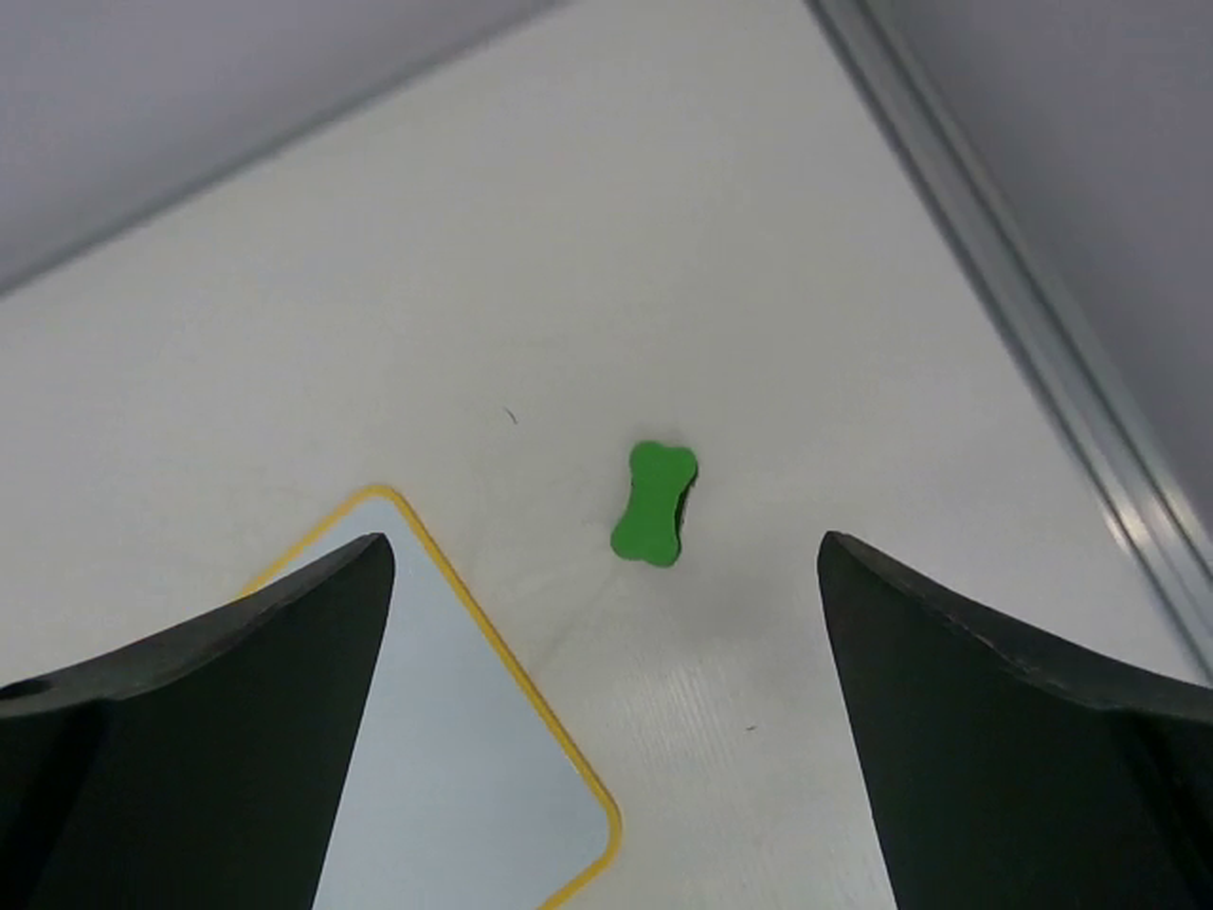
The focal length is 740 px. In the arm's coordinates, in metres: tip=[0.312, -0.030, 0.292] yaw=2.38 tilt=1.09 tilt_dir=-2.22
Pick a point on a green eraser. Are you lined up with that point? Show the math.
Green eraser: pixel (664, 473)
Where the gripper would land if lowered straight down: (717, 588)
Offset right in the picture ~ -0.029 m
Offset up in the picture ~ 0.070 m
Picture right, in the arm's axes = (cos(yaw), sin(yaw)) = (cos(2.38), sin(2.38)) = (-0.724, 0.690)
Picture up, in the arm's axes = (-sin(yaw), cos(yaw)) = (-0.690, -0.724)
Move = offset right * picture right + offset up * picture up = -0.029 * (-0.724, 0.690) + 0.070 * (-0.690, -0.724) = (-0.027, -0.071) m
Target = tip + move = (0.312, -0.030) + (-0.027, -0.071) = (0.285, -0.101) m
Length of the move = sqrt((-0.027)**2 + (-0.071)**2) = 0.076 m
Lined up (within 0.02 m)? 0.076 >= 0.02, so no
